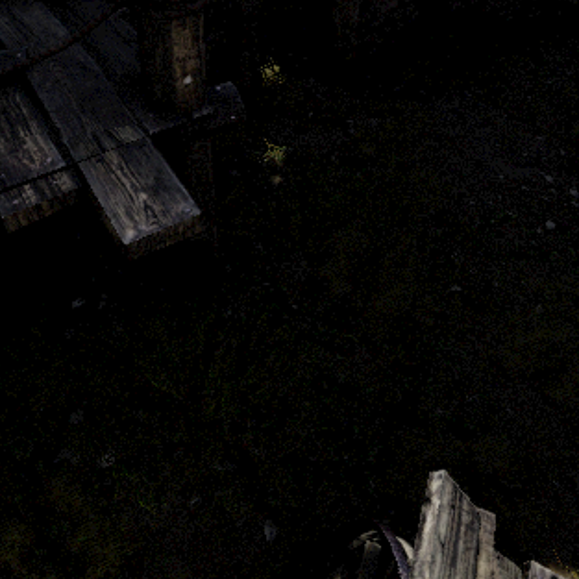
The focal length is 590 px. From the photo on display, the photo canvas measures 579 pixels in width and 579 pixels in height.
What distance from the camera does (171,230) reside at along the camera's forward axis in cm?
330

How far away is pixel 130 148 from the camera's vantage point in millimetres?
3563

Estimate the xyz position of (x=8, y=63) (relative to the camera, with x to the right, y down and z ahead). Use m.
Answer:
(-1.99, -1.60, 3.78)

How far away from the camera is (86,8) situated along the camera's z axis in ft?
14.9

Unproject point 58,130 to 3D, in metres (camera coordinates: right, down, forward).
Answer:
(-1.51, -1.04, 3.60)

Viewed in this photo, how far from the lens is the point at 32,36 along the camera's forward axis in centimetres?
413

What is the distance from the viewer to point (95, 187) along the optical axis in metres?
3.36

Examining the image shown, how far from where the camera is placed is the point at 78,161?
346 centimetres

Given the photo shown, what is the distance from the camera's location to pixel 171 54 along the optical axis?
3.44 meters

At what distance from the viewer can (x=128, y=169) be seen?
3.46 m

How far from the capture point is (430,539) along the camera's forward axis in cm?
258
